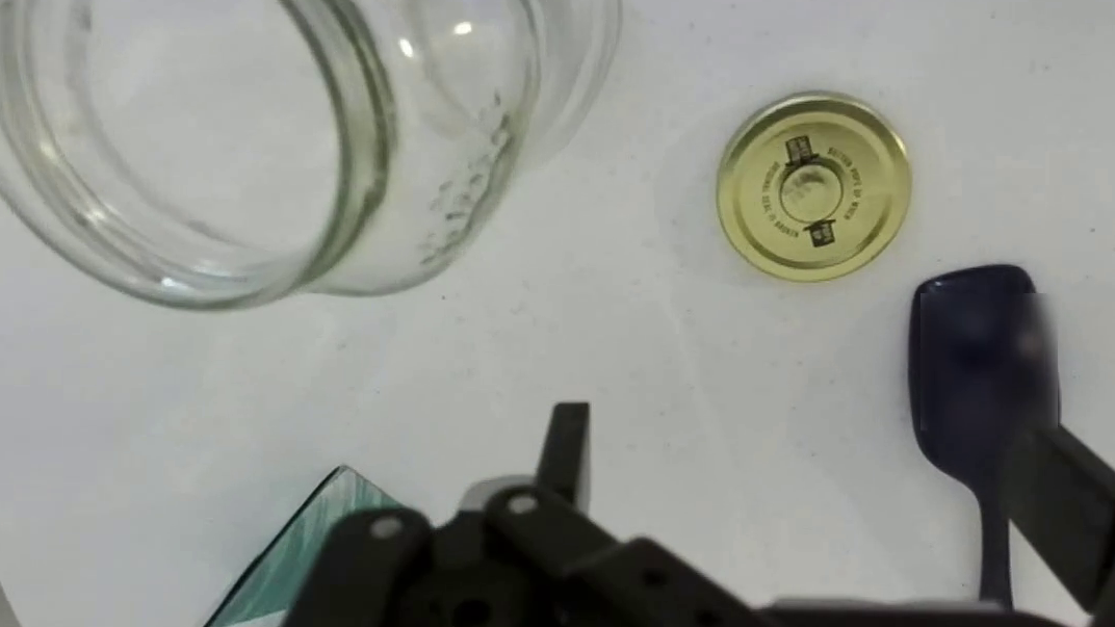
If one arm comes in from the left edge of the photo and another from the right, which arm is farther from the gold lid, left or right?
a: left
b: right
a
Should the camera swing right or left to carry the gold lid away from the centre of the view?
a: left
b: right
a
